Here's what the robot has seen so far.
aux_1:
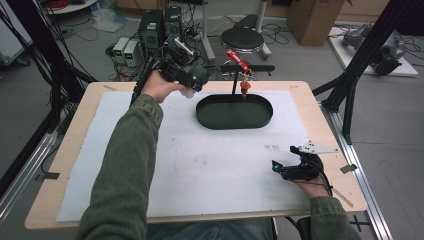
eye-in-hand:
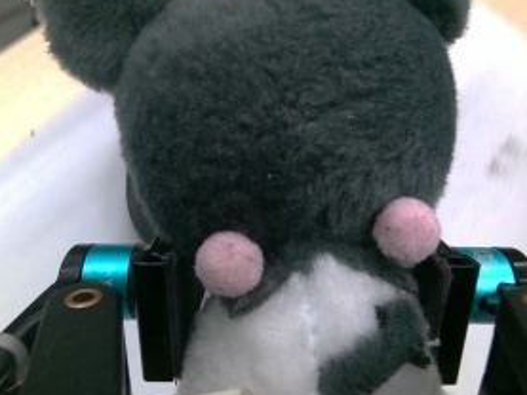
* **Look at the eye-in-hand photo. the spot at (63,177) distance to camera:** 27.6 centimetres.
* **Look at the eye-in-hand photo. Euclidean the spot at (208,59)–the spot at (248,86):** 0.7 centimetres.
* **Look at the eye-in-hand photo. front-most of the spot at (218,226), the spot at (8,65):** The spot at (218,226).
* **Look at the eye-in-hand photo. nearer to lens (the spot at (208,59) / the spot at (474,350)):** The spot at (208,59).
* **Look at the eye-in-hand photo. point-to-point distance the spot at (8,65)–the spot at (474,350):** 41.6 centimetres.
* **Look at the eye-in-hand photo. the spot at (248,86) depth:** 6.4 centimetres.
